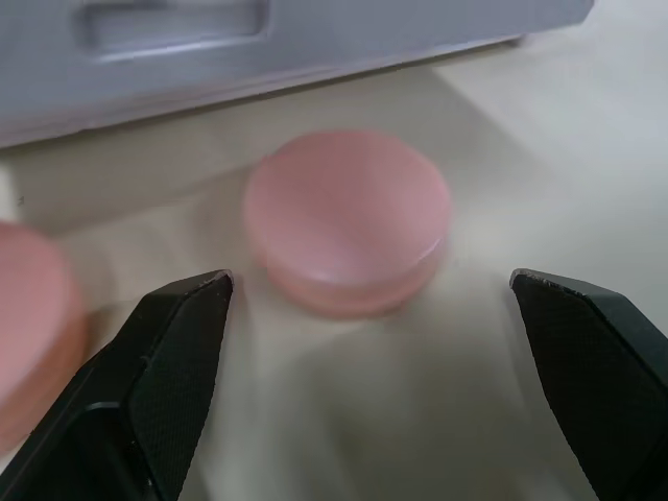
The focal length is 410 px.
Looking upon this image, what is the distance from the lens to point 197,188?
127 millimetres

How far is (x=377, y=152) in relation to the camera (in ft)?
0.351

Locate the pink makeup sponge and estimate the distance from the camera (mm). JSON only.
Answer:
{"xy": [347, 218], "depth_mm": 96}

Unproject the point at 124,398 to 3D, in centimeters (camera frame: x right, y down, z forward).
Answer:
(-2.8, 2.0, 5.5)

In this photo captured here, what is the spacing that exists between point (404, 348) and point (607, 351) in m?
0.047

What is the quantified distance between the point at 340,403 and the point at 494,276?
0.058 metres

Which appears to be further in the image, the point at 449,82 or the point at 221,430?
the point at 449,82

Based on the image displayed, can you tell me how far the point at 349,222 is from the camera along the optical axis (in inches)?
3.77

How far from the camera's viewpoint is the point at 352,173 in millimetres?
103

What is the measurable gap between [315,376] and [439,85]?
14.4 cm

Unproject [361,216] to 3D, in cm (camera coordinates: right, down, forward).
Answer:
(0.6, -0.8, 9.7)

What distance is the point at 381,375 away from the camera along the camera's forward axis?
99mm

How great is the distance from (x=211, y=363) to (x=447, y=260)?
0.233ft

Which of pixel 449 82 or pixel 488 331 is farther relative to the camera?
pixel 449 82

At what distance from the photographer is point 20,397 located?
0.240 ft

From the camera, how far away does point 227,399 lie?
0.302ft

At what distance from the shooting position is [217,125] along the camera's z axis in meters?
0.144

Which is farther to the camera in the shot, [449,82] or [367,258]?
[449,82]
